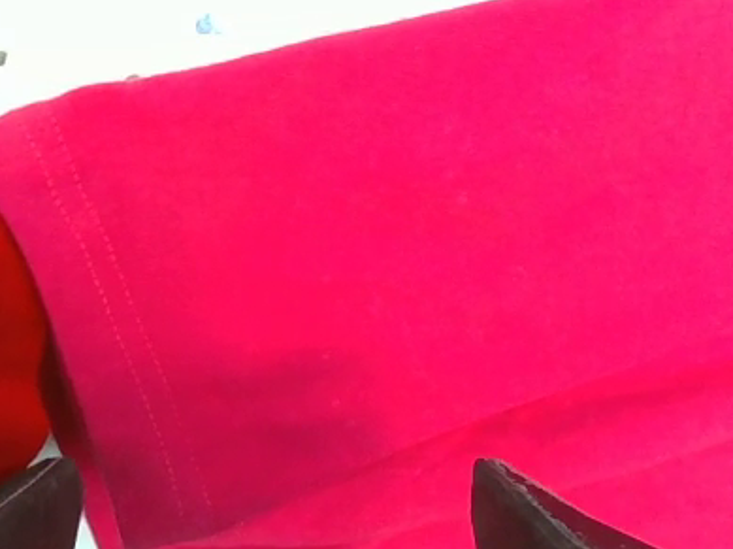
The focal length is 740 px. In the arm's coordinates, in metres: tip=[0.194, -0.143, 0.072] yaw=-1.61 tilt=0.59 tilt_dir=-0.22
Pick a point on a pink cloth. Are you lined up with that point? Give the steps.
Pink cloth: at (571, 232)
Going straight down, the gripper lands at: (260, 413)
Offset right in the image ≈ 0.083 m
Offset up in the image ≈ 0.042 m
Image right, in the arm's axes = (cos(yaw), sin(yaw)) = (cos(-1.61), sin(-1.61)) = (-0.039, -0.999)
Image up, in the arm's axes = (-sin(yaw), cos(yaw)) = (0.999, -0.039)
Move = offset right × image right + offset up × image up = 0.083 × (-0.039, -0.999) + 0.042 × (0.999, -0.039) = (0.039, -0.085) m
Goal = tip + move = (0.194, -0.143) + (0.039, -0.085) = (0.233, -0.228) m
Distance to move = √(0.039² + (-0.085)²) = 0.094 m
Lined up (within 0.02 m)? 0.094 ≥ 0.02, so no
